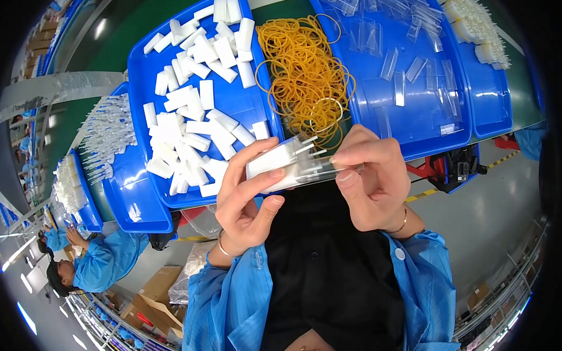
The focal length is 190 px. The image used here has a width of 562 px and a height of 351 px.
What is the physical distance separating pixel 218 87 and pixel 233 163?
5.60 inches

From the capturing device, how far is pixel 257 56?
7.82 inches

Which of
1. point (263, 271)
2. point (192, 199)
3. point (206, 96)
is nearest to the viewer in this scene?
point (263, 271)

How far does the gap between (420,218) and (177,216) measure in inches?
31.92

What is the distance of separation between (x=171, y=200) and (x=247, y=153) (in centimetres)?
21.9

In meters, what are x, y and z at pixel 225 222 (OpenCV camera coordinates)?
(-0.056, 0.048, 0.178)

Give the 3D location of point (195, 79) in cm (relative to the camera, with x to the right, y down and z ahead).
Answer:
(-12.9, -14.8, 23.4)

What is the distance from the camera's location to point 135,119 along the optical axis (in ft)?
0.80

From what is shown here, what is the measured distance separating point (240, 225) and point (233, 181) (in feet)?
0.16

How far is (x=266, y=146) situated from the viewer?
0.17 metres

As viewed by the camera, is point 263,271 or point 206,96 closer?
point 263,271

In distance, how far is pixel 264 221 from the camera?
0.588 ft

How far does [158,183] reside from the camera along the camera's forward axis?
28.3 cm

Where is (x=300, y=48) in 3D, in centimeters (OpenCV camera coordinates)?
(2.6, -15.8, 19.0)

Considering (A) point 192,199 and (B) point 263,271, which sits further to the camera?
(A) point 192,199

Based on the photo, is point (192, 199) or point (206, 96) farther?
point (192, 199)

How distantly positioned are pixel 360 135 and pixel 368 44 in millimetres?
184

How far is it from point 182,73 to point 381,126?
0.31 metres

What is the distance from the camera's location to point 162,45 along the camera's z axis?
209 mm

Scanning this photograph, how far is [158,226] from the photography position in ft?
1.05

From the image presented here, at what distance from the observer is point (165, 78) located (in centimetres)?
21.8

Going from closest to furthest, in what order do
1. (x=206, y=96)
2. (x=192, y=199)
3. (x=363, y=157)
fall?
1. (x=363, y=157)
2. (x=206, y=96)
3. (x=192, y=199)

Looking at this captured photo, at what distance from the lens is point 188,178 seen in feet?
0.90
